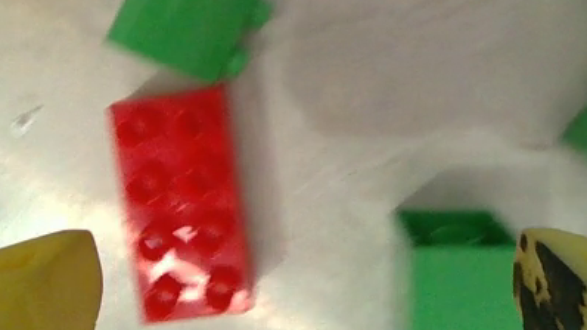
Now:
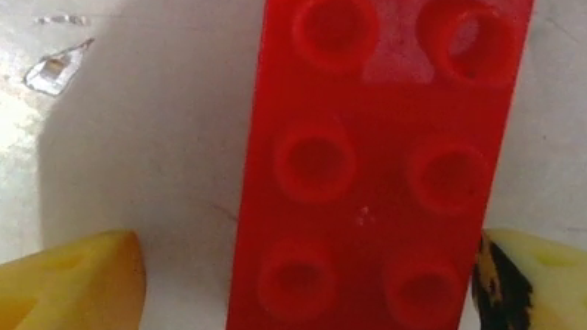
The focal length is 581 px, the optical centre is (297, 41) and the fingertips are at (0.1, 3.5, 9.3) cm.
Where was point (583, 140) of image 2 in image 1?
[285, 150]
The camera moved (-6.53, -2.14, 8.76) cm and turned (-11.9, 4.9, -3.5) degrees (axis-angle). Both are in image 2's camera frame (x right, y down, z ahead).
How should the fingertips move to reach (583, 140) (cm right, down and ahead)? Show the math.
In image 1: (285, 150)
Lens distortion: small
With the camera's turn undone = (285, 150) rotated by (11.9, -4.9, 3.5) degrees = (233, 26)
Disparity in x = 233 − 583 = -350 px
Pixels from centre = 233 − 297 = -64 px
Depth = (focal length × move right − pixels from centre × move ahead) ÷ disparity = (581 × (-6.53) − (-64) × 8.76) ÷ (-350) = (-3793.93 − (-560.64)) ÷ (-350) = -3233.29 ÷ (-350) = 9.2 cm
Right of the camera = (x − centre x) × depth ÷ focal length = (583 − 297) × 9.2 ÷ 581 = 4.5 cm
Down from the camera = (y − centre y) × depth ÷ focal length = (140 − 41) × 9.2 ÷ 581 = 1.6 cm
Offset = (right, down, depth) − fingertips = (4.5, 1.6, 9.2) − (0.1, 3.5, 9.3) = (4.4, -1.9, -0.1) cm
Between the fingers? maybe
